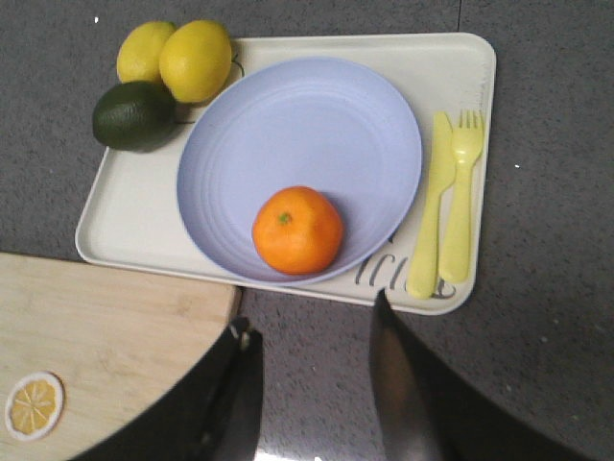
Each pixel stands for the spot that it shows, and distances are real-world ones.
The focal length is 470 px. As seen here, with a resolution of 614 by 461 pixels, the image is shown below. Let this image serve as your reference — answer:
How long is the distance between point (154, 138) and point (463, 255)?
311mm

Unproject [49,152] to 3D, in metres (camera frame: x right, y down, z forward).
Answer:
(-0.285, -0.075, 0.534)

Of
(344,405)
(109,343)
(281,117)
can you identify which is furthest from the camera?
(281,117)

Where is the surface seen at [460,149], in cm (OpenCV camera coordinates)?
(13.3, -5.9, 40.3)

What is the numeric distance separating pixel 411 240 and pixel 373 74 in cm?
15.4

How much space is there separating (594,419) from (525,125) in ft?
0.757

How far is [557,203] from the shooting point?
0.377 metres

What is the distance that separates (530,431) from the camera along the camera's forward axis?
2.64 inches

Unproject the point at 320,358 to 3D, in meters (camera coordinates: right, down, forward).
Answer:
(0.014, 0.112, 0.380)

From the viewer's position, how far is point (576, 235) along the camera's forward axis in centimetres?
36.5

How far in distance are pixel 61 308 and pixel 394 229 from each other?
1.036 ft

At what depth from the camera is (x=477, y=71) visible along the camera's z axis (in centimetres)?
42.9

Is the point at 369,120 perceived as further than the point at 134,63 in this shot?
No

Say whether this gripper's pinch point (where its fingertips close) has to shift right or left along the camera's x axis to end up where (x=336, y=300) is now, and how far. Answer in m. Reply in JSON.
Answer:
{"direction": "right", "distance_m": 0.023}

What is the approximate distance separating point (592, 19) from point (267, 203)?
0.334 metres

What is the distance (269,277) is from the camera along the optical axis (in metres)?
0.391

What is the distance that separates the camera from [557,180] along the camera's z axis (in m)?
0.383

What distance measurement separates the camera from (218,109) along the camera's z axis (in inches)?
18.26

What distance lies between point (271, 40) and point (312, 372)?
13.12 inches

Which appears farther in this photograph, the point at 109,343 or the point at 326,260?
the point at 109,343

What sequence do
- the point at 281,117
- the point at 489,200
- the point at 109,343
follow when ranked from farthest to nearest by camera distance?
the point at 281,117
the point at 109,343
the point at 489,200

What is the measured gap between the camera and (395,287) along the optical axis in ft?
1.258

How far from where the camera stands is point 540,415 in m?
0.329

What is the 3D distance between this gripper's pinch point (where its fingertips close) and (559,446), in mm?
62

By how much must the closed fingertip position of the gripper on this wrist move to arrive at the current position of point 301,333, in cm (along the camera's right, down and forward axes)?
(-0.5, 6.3, 27.5)

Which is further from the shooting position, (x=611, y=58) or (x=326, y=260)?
(x=611, y=58)

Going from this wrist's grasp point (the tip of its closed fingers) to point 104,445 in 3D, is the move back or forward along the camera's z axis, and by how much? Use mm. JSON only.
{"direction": "back", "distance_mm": 50}
